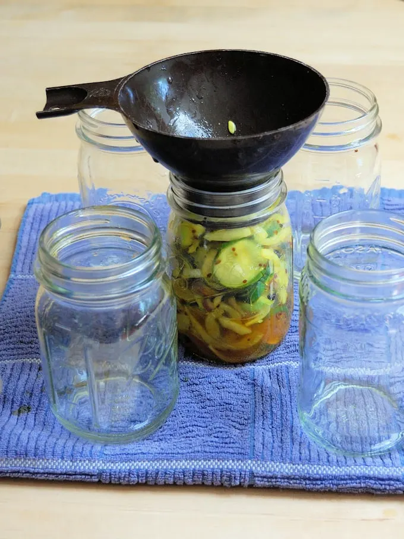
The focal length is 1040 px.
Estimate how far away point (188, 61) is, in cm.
64.6
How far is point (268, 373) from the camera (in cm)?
66.5
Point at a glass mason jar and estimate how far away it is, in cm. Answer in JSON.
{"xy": [106, 323], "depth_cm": 62.3}
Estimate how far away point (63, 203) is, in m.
0.83
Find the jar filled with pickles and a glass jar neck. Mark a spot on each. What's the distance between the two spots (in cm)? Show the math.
Jar filled with pickles: pixel (232, 269), depth ≈ 63.3 cm
Glass jar neck: pixel (99, 253), depth ≈ 65.0 cm
Gap in the image plane ≈ 8.3 cm
Depth gap = 65.0 - 63.3 = 1.7 cm
Total distance = sqrt(gap in the image plane^2 + depth gap^2) = sqrt(8.3^2 + 1.7^2) = 8.5 cm
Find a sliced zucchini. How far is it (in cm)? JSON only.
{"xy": [239, 264], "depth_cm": 63.3}
